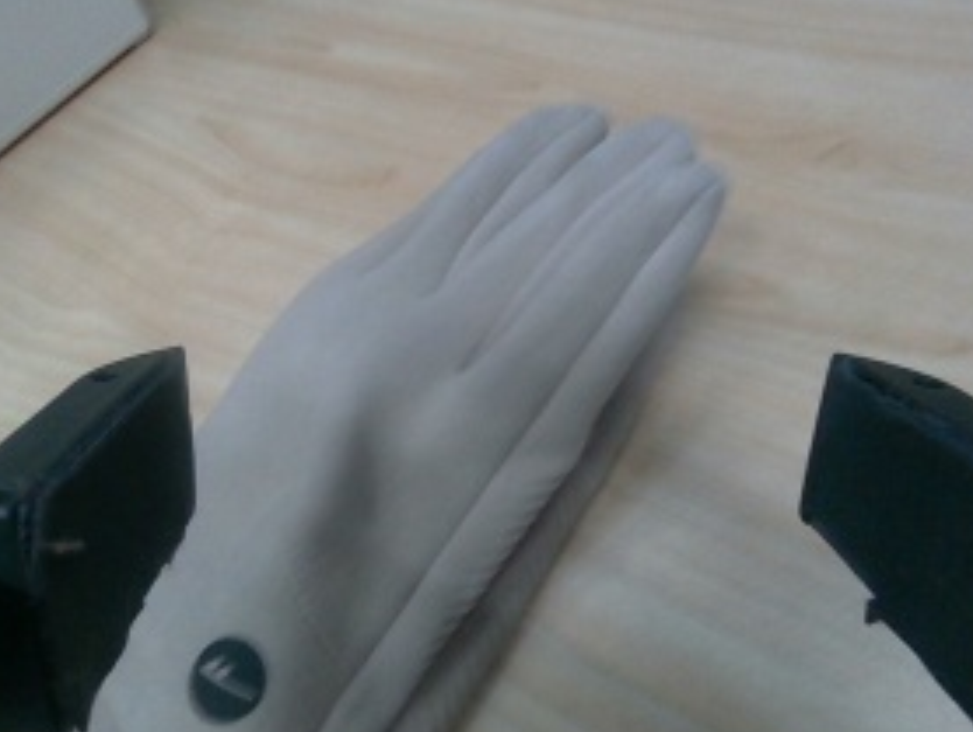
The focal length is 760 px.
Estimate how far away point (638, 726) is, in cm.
15.3
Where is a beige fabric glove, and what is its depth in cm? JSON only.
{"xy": [400, 436], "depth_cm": 17.2}
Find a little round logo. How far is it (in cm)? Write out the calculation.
Position in the image: (225, 681)
Opposite edges: (227, 639), (227, 719)
Size in the image = 719 - 639 = 80 px
Physical size ~ 1.5 cm
Depth = focal length * physical size / size in the image = 760 * 1.5 / 80 = 14.2 cm
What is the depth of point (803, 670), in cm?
15.3
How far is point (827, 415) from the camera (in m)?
0.091
